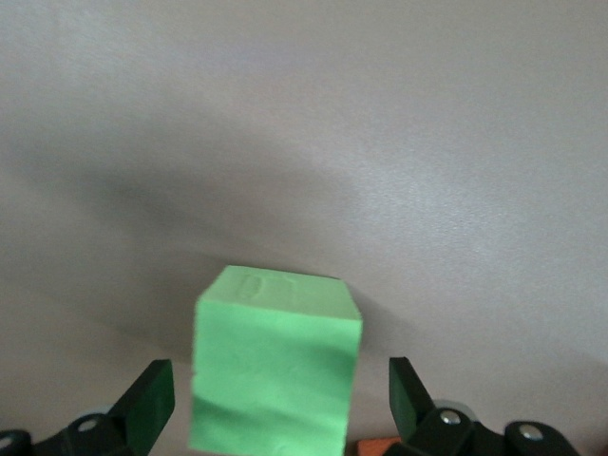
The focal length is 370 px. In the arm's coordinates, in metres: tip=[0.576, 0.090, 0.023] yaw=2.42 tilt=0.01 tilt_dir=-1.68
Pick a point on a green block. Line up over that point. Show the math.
Green block: at (277, 334)
Spot straight below the gripper: (282, 363)
Offset right in the picture ≈ 0.001 m
Offset up in the picture ≈ 0.026 m
Picture right, in the arm's axes = (cos(yaw), sin(yaw)) = (cos(2.42), sin(2.42)) = (-0.751, 0.661)
Picture up, in the arm's axes = (-sin(yaw), cos(yaw)) = (-0.661, -0.751)
Move = offset right * picture right + offset up * picture up = 0.001 * (-0.751, 0.661) + 0.026 * (-0.661, -0.751) = (-0.018, -0.019) m
Goal = tip + move = (0.576, 0.090) + (-0.018, -0.019) = (0.558, 0.071) m
Length of the move = sqrt((-0.018)^2 + (-0.019)^2) = 0.026 m
Lined up before moving (within 0.02 m)? 0.026 >= 0.02, so no
